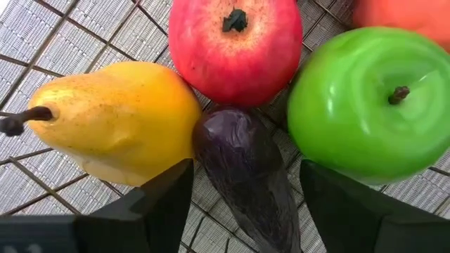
The Euclidean distance from the gripper fingertips to the green apple at column 365, row 98 is 6 cm.
Depth aside, aligning with the red fruit at column 235, row 46 needs a move of 1 cm left and 6 cm up.
The depth of the red fruit at column 235, row 46 is 10 cm.
Measured from the camera, the purple eggplant at column 245, row 169 is 10 cm away.
